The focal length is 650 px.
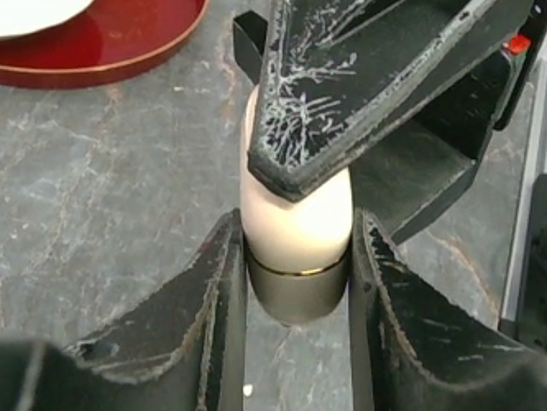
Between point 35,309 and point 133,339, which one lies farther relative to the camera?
point 35,309

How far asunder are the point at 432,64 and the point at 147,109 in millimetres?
462

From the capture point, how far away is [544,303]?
19.22 inches

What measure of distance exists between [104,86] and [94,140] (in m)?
0.068

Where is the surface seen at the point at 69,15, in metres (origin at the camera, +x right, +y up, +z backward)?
(-0.178, 0.166, -0.558)

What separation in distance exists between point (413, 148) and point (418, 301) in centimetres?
10.1

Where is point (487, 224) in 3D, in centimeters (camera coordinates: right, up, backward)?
(18.3, -1.6, -54.6)

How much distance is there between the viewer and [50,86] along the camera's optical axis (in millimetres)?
552

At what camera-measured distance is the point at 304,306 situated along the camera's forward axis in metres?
0.135

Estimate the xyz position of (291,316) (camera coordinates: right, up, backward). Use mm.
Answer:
(4, -23, -137)

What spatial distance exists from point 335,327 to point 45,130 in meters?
0.279

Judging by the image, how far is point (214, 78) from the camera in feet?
1.989

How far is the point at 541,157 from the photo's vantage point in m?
0.616

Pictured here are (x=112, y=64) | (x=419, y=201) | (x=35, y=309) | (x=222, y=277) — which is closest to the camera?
(x=222, y=277)

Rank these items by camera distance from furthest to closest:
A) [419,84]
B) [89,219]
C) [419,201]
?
[89,219] → [419,201] → [419,84]

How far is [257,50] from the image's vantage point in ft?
0.715

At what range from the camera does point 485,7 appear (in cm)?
12.9

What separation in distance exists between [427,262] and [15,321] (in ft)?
0.980

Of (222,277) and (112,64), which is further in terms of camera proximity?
(112,64)

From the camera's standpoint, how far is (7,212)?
470 mm

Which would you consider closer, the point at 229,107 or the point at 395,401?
the point at 395,401

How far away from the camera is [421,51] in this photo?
0.132 meters

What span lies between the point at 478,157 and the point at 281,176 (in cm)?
9.7
